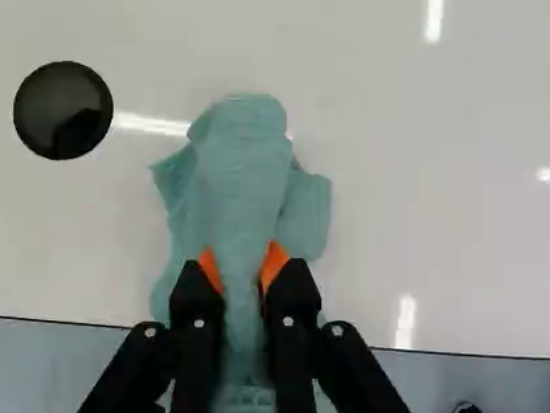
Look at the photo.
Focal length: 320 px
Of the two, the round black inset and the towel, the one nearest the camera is the towel.
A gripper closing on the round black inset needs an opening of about 90 millimeters.
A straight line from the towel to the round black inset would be 218 millimeters long.
